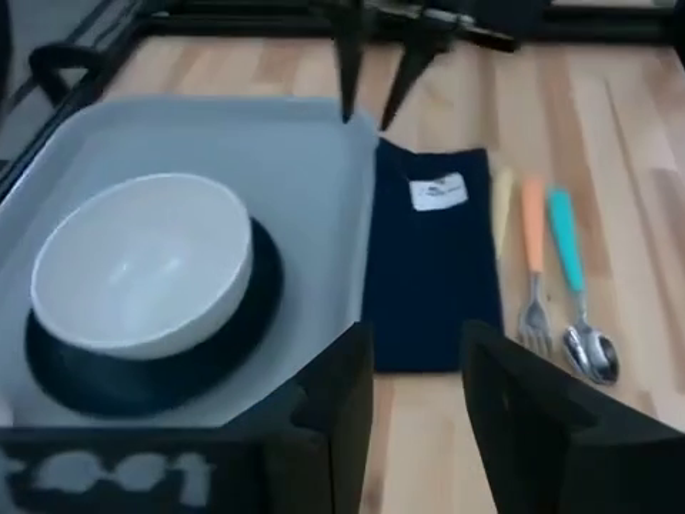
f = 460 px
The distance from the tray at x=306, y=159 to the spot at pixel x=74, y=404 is 301 mm.
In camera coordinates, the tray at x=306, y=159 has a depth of 494 mm.
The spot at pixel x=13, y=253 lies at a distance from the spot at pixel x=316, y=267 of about 285 mm.
